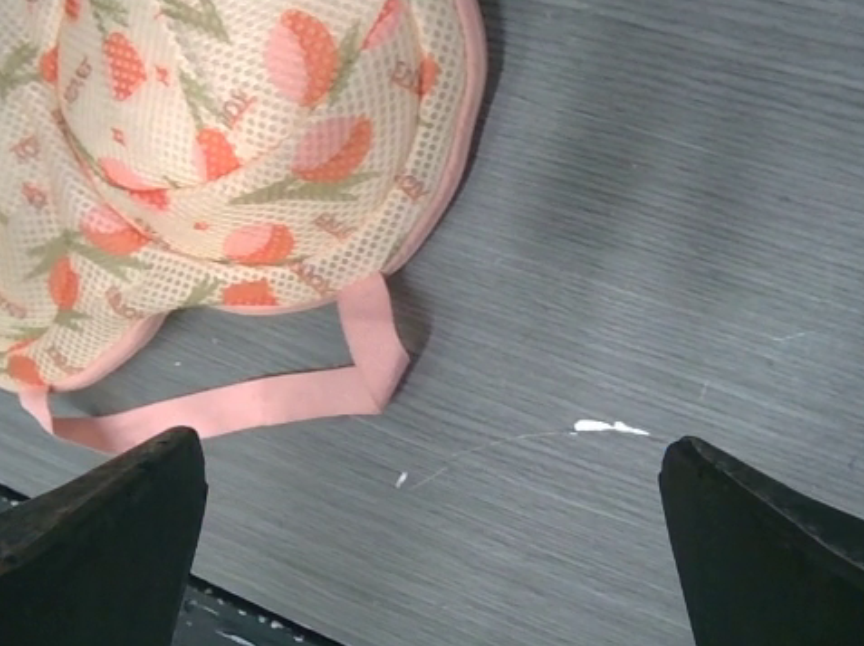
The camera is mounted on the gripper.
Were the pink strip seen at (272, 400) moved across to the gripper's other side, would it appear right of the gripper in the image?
Yes
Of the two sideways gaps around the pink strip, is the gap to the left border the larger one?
No
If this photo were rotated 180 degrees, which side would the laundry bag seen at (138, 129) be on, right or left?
Right
